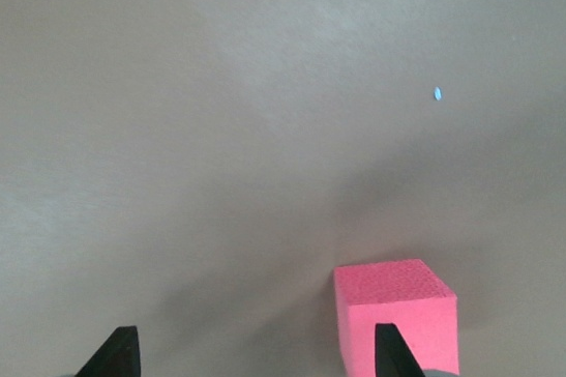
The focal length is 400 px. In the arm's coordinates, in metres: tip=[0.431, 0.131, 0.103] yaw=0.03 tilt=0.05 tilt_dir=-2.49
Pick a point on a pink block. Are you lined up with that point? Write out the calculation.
Pink block: at (401, 293)
Going straight down, the gripper lands at: (273, 250)
Gap right in the image ≈ 0.077 m
Gap up in the image ≈ -0.013 m
Image right, in the arm's axes = (cos(yaw), sin(yaw)) = (cos(0.03), sin(0.03)) = (1.000, 0.030)
Image up, in the arm's axes = (-sin(yaw), cos(yaw)) = (-0.030, 1.000)
Move = gap right × image right + gap up × image up = 0.077 × (1.000, 0.030) + (-0.013) × (-0.030, 1.000) = (0.077, -0.011) m
New position = tip + move = (0.431, 0.131) + (0.077, -0.011) = (0.508, 0.120) m
Length of the move = √(0.077² + (-0.011)²) = 0.078 m
Lined up (within 0.02 m)? 0.078 ≥ 0.02, so no
